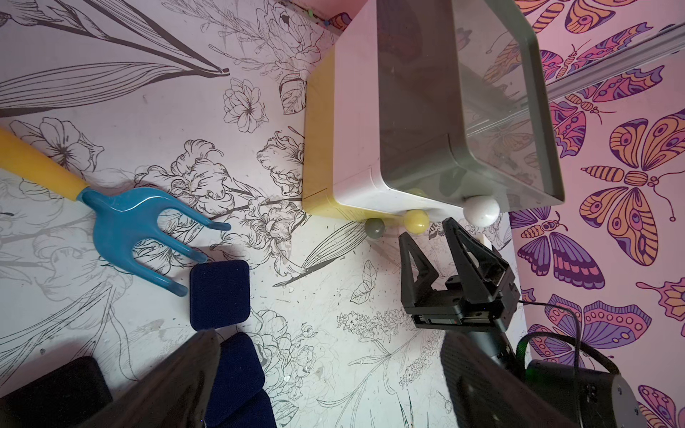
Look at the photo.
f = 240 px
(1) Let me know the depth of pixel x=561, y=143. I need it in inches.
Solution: 25.5 in, roughly.
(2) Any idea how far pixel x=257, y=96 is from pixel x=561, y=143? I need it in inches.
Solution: Around 31.2 in.
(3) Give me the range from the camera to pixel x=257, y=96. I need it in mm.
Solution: Pixel x=257, y=96 sits about 313 mm away.
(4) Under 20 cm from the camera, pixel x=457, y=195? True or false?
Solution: false
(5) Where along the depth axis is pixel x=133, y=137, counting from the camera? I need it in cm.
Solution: It's about 23.4 cm away.
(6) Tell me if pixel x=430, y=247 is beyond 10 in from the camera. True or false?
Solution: true
